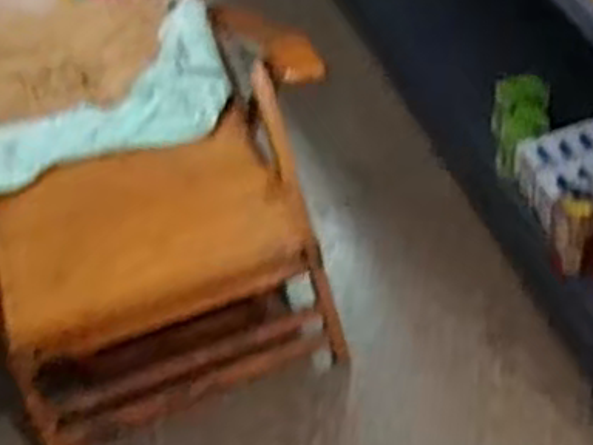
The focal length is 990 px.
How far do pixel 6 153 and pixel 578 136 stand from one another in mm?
939

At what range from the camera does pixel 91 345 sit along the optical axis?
1.427 metres

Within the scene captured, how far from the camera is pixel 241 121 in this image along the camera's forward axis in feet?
5.639

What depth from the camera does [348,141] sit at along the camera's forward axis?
208.7cm

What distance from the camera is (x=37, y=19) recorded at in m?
1.758

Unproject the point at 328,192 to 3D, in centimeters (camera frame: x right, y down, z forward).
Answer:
(6.6, -6.0, 196.5)

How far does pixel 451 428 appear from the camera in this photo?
5.249 ft

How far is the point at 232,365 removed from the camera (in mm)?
1676

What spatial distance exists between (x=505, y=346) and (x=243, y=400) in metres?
0.445

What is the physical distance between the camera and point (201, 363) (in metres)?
1.672

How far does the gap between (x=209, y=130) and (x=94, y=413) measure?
0.490m

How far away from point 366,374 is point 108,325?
0.450m

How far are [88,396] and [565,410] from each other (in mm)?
756

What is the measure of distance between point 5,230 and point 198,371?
376 millimetres

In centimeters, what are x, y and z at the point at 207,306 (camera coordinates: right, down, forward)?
(-12.3, 12.0, 145.6)

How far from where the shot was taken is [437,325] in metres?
1.685

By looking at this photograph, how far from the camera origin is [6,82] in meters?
1.709

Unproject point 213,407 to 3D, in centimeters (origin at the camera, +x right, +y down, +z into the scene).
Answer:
(-12.9, 29.9, 165.7)
